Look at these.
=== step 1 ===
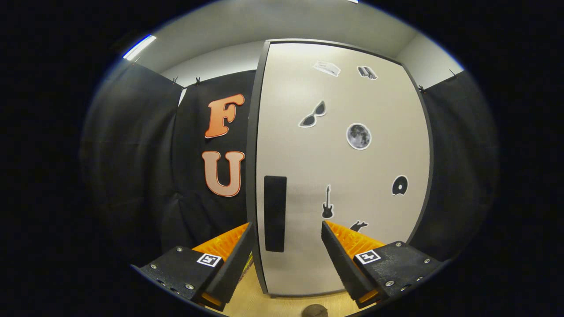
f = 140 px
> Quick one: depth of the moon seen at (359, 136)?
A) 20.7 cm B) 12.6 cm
A)
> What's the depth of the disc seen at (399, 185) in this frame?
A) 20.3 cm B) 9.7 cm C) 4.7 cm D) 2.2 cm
A)
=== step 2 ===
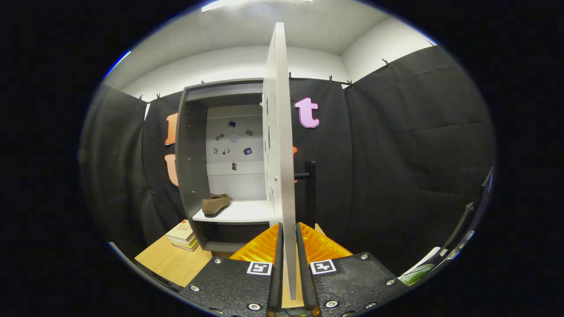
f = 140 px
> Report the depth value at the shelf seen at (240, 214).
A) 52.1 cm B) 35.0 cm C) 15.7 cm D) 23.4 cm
A)
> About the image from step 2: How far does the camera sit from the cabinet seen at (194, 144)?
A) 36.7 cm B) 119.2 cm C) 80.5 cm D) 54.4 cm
D)
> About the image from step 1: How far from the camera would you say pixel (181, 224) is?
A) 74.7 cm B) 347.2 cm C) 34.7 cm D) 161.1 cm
A)
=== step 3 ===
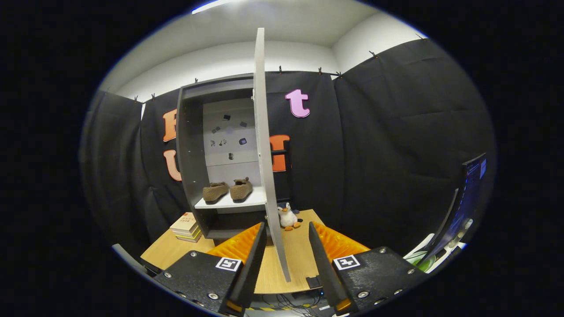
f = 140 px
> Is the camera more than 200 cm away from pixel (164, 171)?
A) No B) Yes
A)
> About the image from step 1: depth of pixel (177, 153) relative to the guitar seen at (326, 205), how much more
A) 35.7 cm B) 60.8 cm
B)
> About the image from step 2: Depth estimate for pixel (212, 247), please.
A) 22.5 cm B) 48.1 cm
B)
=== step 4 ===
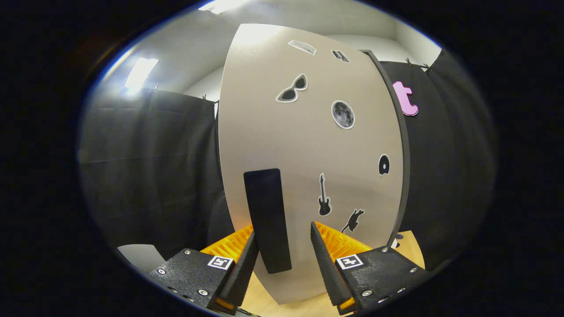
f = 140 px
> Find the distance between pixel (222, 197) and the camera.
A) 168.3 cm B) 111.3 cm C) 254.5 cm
B)
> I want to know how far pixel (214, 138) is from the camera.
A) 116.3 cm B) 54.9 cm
A)
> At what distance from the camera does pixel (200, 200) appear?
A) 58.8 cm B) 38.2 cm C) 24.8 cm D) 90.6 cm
D)
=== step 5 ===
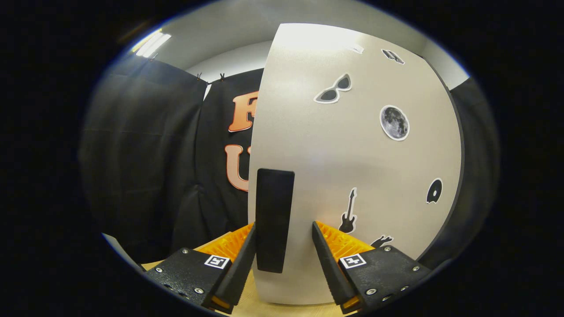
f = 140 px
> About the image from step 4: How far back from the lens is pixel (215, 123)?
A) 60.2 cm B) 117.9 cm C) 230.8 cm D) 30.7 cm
B)
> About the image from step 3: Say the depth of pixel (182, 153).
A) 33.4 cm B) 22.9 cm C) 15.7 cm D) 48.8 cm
D)
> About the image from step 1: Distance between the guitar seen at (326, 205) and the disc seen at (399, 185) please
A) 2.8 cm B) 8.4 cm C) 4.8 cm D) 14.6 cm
D)
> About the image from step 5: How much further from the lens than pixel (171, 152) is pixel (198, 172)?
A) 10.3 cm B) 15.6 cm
B)
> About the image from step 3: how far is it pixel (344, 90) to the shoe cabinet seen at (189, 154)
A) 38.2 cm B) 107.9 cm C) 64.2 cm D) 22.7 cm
B)
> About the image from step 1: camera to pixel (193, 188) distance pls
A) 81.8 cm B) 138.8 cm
A)
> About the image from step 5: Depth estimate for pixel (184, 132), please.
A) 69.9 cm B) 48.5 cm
A)
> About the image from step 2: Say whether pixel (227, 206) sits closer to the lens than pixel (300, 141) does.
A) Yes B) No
A)
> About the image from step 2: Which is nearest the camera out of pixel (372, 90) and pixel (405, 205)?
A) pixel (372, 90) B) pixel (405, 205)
B)
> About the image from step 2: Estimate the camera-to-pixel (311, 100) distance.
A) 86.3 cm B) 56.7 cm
A)
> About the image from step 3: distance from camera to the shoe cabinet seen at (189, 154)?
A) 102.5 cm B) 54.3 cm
B)
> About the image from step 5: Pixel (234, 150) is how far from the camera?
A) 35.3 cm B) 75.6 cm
B)
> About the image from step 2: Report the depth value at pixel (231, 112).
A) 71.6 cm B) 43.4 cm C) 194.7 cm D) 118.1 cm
A)
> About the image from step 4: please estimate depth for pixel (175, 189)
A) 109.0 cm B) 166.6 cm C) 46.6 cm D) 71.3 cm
D)
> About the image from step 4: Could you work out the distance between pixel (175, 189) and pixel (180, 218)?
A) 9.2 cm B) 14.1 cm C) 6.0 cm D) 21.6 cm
D)
